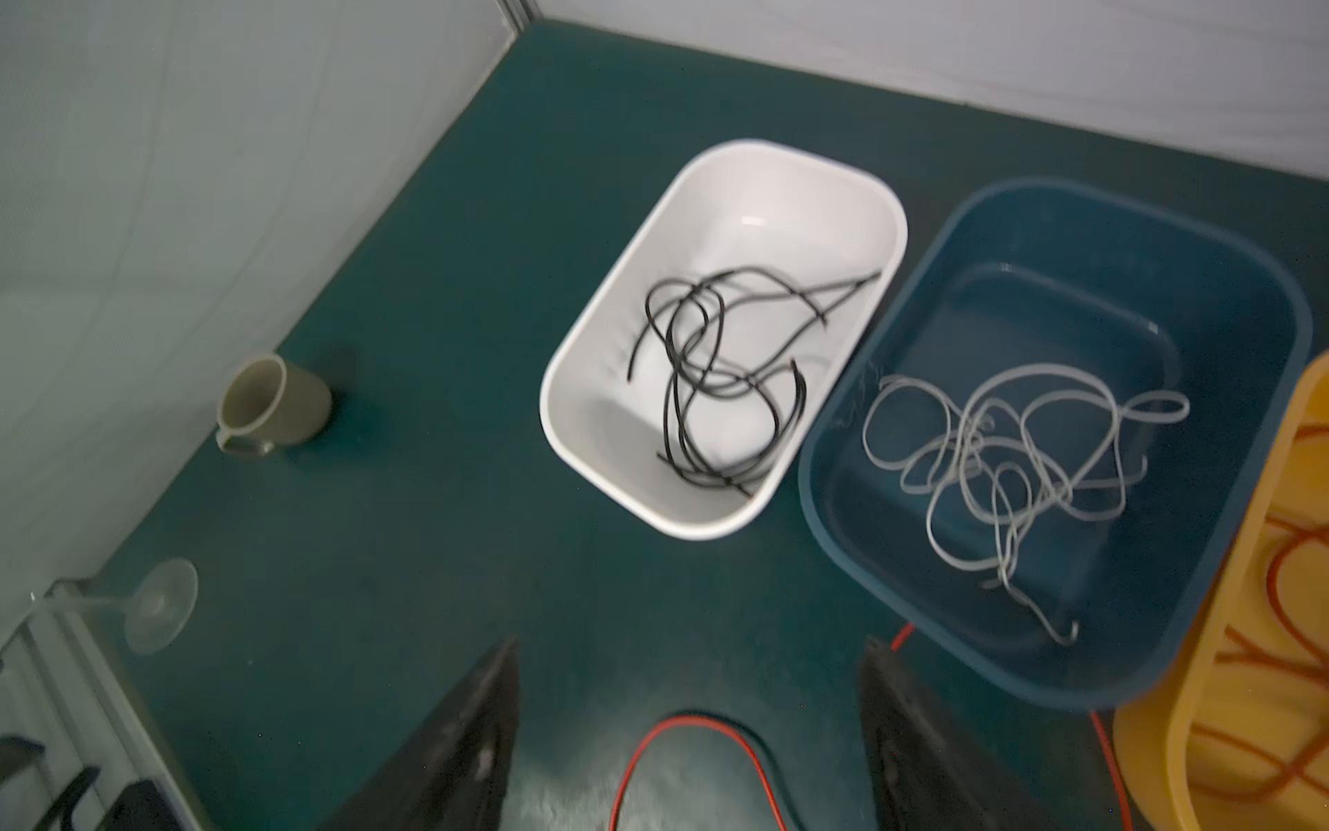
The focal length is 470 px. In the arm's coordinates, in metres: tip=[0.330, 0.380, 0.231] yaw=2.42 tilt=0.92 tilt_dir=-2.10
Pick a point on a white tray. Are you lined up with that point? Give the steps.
White tray: pixel (758, 203)
Spot straight below the gripper: (766, 638)
Error right in the image ~ 0.020 m
Error up in the image ~ 0.285 m
Image right, in the arm's axes = (cos(yaw), sin(yaw)) = (cos(2.42), sin(2.42)) = (-0.751, 0.661)
Image up, in the arm's axes = (-sin(yaw), cos(yaw)) = (-0.661, -0.751)
Move = error right * image right + error up * image up = 0.020 * (-0.751, 0.661) + 0.285 * (-0.661, -0.751) = (-0.203, -0.201) m
Target = tip + move = (0.330, 0.380) + (-0.203, -0.201) = (0.127, 0.179) m
Length of the move = sqrt((-0.203)**2 + (-0.201)**2) = 0.286 m
Lined up (within 0.02 m)? 0.286 >= 0.02, so no
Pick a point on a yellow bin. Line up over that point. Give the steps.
Yellow bin: pixel (1220, 742)
Spot straight below the gripper: (766, 638)
Error right in the image ~ 0.210 m
Error up in the image ~ -0.043 m
Image right, in the arm's axes = (cos(yaw), sin(yaw)) = (cos(2.42), sin(2.42)) = (-0.751, 0.661)
Image up, in the arm's axes = (-sin(yaw), cos(yaw)) = (-0.661, -0.751)
Move = error right * image right + error up * image up = 0.210 * (-0.751, 0.661) + (-0.043) * (-0.661, -0.751) = (-0.129, 0.171) m
Target = tip + move = (0.330, 0.380) + (-0.129, 0.171) = (0.201, 0.551) m
Length of the move = sqrt((-0.129)**2 + 0.171**2) = 0.214 m
Lined up already (within 0.02 m)? 0.214 >= 0.02, so no
